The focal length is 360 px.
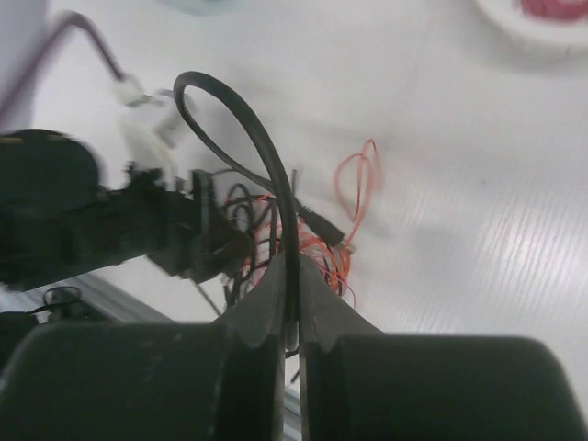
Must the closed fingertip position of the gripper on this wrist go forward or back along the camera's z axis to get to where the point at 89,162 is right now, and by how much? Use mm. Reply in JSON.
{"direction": "forward", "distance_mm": 59}

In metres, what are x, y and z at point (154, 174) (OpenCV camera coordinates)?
(-0.111, -0.040, 0.282)

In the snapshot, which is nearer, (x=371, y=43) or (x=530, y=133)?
(x=530, y=133)

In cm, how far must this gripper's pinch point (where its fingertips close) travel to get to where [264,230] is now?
24.7

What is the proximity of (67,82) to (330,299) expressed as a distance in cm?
62.9

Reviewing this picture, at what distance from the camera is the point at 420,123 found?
321 mm

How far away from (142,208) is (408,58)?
266mm

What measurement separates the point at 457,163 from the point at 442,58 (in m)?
0.094

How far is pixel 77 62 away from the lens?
0.538 metres

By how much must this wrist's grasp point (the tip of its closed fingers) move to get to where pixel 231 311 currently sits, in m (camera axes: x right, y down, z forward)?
(-0.014, 0.004, -0.061)

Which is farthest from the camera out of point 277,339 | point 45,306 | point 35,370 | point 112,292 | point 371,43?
point 45,306

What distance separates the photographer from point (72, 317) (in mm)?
524

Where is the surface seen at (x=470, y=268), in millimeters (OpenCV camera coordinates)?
(150, 37, 305)

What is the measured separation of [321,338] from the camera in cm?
6.9

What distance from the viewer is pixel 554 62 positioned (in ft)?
0.906

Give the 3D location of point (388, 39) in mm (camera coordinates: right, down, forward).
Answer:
(87, -174, 333)

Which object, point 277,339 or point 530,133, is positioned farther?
point 530,133

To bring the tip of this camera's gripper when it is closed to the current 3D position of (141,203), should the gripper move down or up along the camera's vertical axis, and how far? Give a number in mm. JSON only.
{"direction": "up", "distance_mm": 34}

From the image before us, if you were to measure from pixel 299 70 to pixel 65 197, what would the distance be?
0.866 ft

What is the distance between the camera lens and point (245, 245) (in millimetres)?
377

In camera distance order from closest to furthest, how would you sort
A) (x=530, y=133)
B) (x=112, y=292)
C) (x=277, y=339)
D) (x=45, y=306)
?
(x=277, y=339), (x=530, y=133), (x=112, y=292), (x=45, y=306)

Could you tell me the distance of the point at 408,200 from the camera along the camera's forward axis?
327 millimetres

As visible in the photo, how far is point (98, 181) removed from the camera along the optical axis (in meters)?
0.210

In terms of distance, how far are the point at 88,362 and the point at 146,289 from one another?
1.599 ft

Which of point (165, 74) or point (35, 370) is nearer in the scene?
point (35, 370)

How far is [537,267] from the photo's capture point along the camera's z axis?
28.3 cm

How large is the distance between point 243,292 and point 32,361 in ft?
1.243
